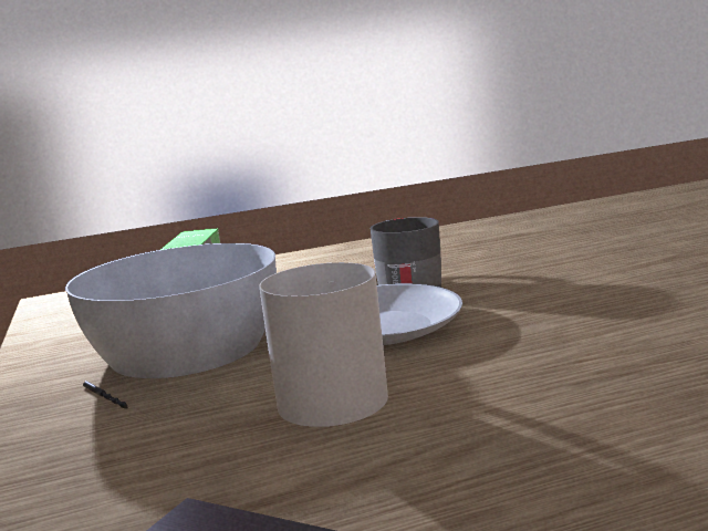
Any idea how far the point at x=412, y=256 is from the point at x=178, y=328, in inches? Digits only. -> 10.4
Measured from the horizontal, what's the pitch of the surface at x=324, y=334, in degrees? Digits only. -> 90
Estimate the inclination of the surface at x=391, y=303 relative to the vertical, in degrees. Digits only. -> 64
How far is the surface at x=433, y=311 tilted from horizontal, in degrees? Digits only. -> 25
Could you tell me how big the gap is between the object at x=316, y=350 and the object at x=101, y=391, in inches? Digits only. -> 4.9
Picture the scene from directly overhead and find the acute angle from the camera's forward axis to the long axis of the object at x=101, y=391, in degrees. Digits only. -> 41
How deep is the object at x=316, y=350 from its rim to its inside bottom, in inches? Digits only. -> 3.5
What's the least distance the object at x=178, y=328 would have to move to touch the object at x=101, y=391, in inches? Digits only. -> 1.0
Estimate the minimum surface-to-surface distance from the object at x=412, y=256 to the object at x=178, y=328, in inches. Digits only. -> 4.6
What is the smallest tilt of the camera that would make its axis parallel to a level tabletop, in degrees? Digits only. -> 15
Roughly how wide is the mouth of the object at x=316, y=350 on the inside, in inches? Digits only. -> 3.3
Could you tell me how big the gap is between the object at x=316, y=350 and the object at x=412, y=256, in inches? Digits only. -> 6.5
